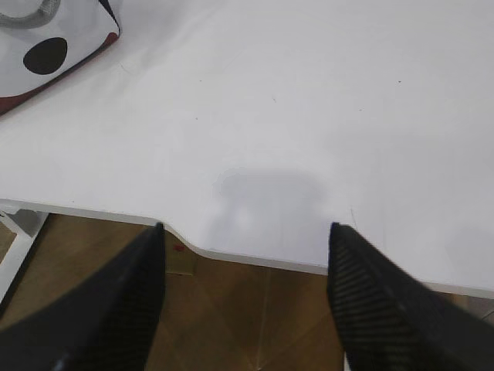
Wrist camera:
the curved cut-out at (x=231, y=255) horizontal offset from tool tip:
0.009 metres to the left
gripper-frame vertical shift to the curved cut-out at (x=231, y=255):
0.131 metres down
viewer distance to the lunch bag at (x=55, y=46):
0.440 metres
claw alignment to the lunch bag at (x=55, y=46):
0.212 metres to the left; 0.022 metres up
TCP approach offset of the curved cut-out at (x=231, y=255):
0.173 metres
